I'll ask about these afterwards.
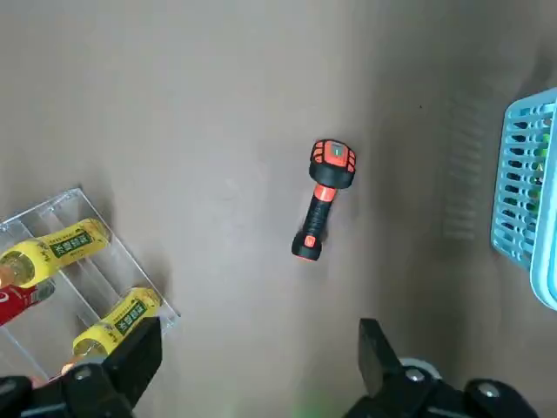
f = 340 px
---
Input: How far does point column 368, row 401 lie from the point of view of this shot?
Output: 11.2cm
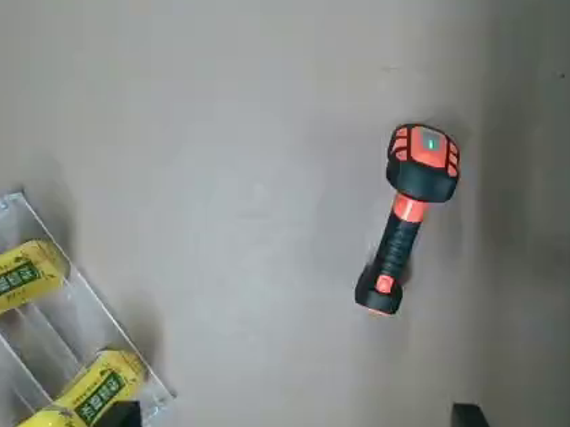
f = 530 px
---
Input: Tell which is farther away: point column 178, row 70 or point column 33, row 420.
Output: Point column 178, row 70
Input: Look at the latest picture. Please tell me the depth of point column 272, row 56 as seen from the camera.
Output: 57.6cm
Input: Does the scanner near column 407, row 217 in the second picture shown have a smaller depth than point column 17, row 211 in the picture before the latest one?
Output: Yes
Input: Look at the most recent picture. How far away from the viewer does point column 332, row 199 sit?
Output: 59.2cm
